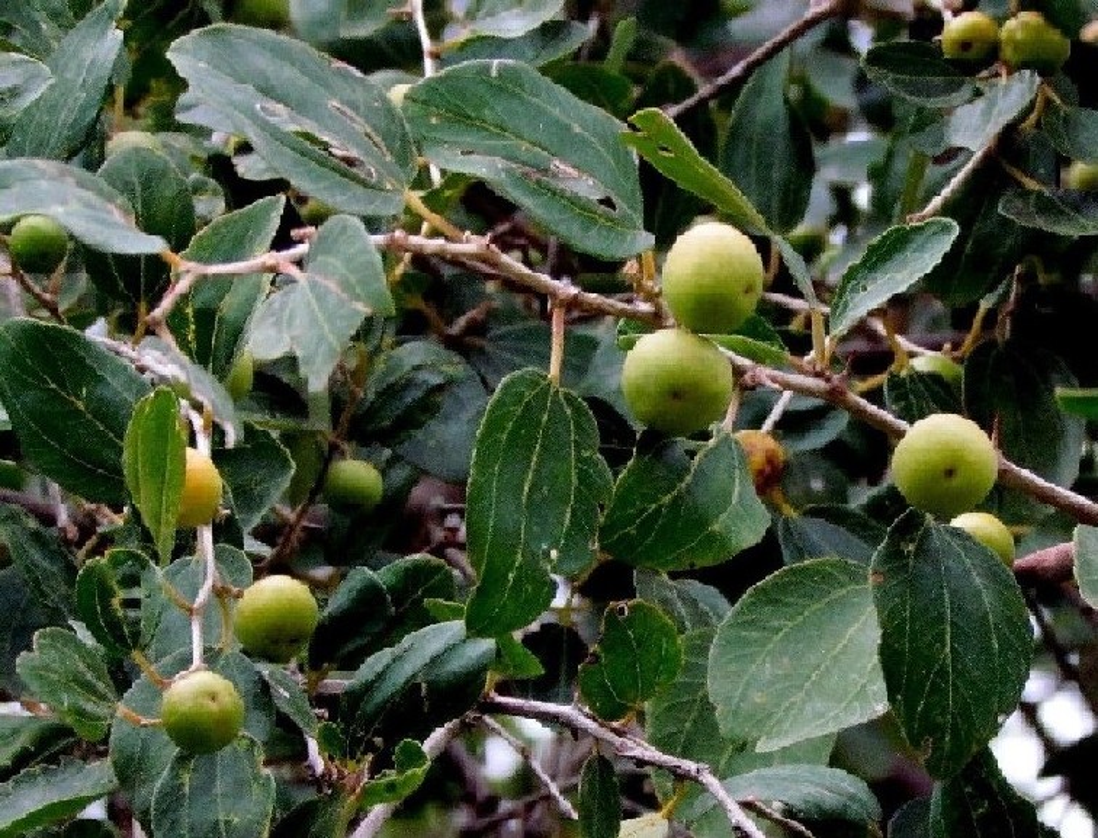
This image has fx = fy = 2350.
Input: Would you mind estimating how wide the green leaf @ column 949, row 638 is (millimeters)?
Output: Approx. 26 mm.
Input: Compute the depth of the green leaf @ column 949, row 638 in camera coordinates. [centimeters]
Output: Approx. 40.9 cm.
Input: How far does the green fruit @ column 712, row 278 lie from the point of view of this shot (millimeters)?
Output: Approx. 391 mm.
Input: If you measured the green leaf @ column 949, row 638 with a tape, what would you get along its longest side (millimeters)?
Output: Approx. 44 mm.
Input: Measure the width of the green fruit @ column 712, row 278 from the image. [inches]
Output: Approx. 0.7 in.
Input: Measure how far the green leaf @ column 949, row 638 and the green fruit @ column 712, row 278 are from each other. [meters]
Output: Approx. 0.077 m.
